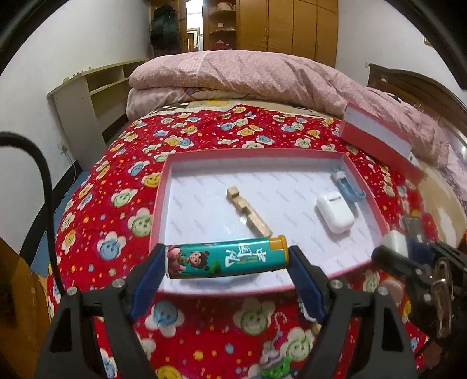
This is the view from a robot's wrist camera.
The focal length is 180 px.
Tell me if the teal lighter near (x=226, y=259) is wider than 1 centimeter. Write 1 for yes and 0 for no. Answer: 1
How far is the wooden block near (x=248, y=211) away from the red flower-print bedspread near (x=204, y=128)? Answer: The distance is about 24.5 centimeters.
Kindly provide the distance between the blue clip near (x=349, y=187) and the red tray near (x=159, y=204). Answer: I'd say 26.4 centimeters.
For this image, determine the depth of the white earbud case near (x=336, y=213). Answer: Roughly 18.8 centimeters.
